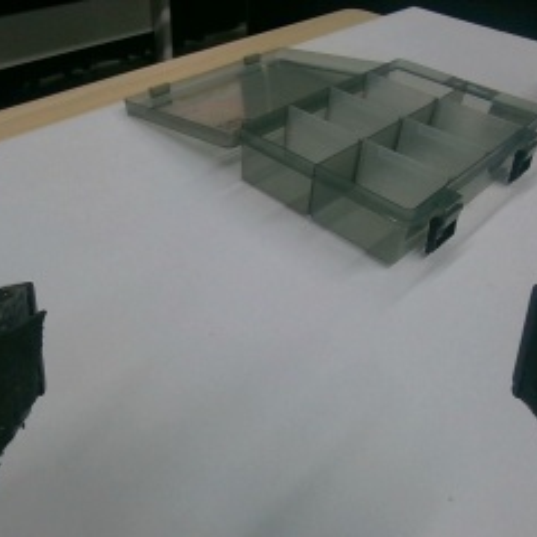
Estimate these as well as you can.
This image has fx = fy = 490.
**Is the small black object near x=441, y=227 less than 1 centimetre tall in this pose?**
Nope.

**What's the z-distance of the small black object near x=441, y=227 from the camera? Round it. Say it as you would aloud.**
Twenty-eight centimetres.

